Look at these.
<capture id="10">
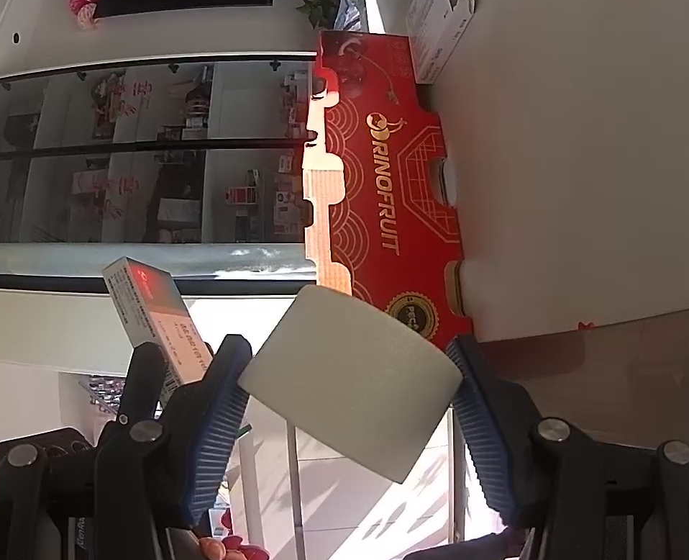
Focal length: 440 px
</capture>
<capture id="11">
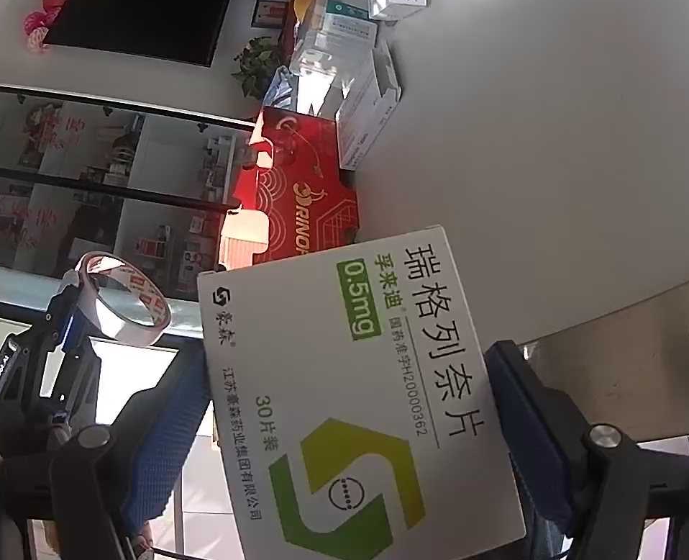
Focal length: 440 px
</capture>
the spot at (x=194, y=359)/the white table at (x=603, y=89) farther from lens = the white table at (x=603, y=89)
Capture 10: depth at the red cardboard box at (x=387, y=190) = 301 millimetres
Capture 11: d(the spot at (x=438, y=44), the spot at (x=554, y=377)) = 229 millimetres
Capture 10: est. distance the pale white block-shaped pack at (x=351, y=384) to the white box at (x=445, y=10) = 256 millimetres
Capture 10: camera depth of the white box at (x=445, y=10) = 246 millimetres
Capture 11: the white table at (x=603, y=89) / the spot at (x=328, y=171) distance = 278 millimetres
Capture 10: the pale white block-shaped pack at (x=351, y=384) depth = 99 millimetres
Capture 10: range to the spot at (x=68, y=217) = 1654 millimetres
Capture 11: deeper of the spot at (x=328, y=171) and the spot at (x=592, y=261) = the spot at (x=328, y=171)
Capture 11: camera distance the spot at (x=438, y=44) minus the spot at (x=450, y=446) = 169 millimetres
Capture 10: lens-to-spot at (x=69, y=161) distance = 1671 millimetres
